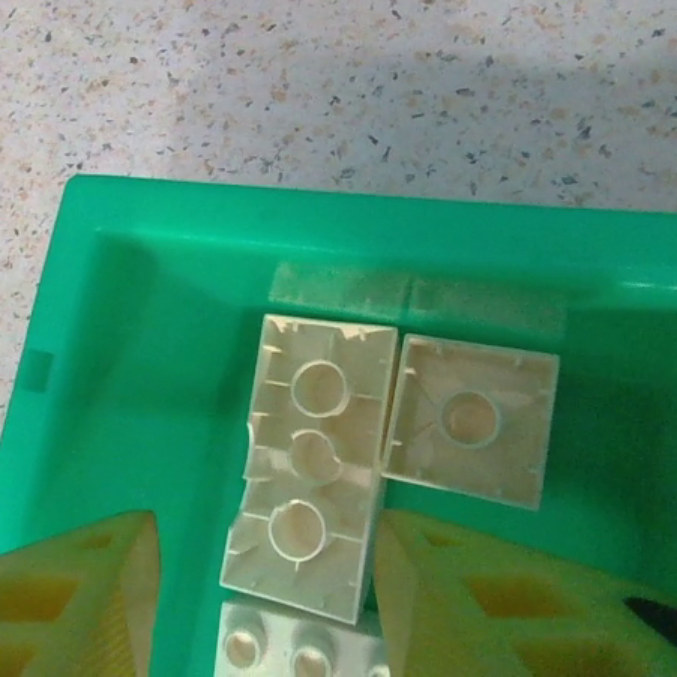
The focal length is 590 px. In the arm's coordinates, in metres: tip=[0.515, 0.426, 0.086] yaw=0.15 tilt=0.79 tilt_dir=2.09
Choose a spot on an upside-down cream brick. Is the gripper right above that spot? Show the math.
Upside-down cream brick: pixel (315, 460)
Where the gripper would land: (328, 524)
Offset right in the picture: about -0.002 m
Offset up in the picture: about 0.013 m
Picture right, in the arm's axes = (cos(yaw), sin(yaw)) = (cos(0.15), sin(0.15)) = (0.989, 0.149)
Picture up, in the arm's axes = (-sin(yaw), cos(yaw)) = (-0.149, 0.989)
Move = offset right * picture right + offset up * picture up = -0.002 * (0.989, 0.149) + 0.013 * (-0.149, 0.989) = (-0.004, 0.013) m
Goal = tip + move = (0.515, 0.426) + (-0.004, 0.013) = (0.511, 0.439) m
Distance to move = sqrt((-0.004)^2 + 0.013^2) = 0.014 m
Lined up (within 0.02 m)? 0.014 < 0.02, so yes
